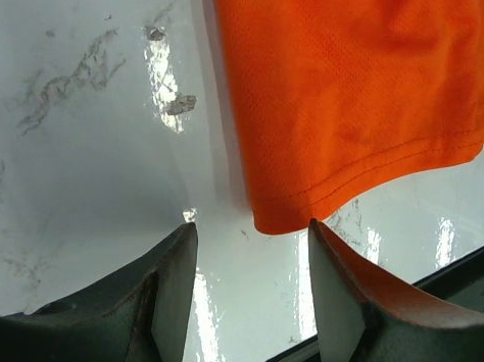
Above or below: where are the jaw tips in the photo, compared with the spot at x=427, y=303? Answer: In the photo, the jaw tips are above the spot at x=427, y=303.
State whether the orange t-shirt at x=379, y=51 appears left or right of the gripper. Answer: Right, judging by the image.
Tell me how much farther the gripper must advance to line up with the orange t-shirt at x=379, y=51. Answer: The orange t-shirt at x=379, y=51 is 2.6 in ahead.
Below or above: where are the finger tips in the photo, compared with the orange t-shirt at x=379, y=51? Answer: The finger tips appear below the orange t-shirt at x=379, y=51 in the photo.
